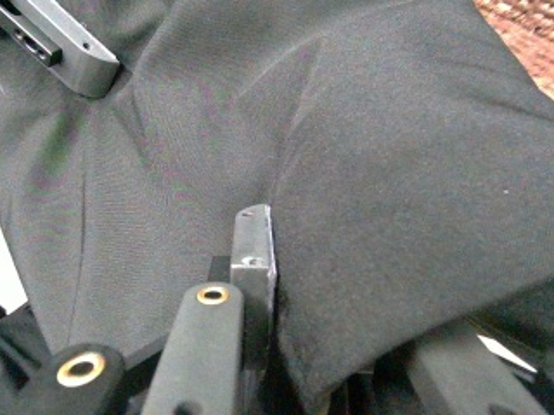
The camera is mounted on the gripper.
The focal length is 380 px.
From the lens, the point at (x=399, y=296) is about 63 mm away.
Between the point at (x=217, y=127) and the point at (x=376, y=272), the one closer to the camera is the point at (x=376, y=272).
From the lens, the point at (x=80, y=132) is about 150 mm away.
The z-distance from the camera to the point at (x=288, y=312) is 78 mm.
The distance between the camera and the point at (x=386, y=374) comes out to 62 mm.
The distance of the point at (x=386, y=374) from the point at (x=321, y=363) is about 11 mm.
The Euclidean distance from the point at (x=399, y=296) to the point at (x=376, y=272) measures 7 mm.
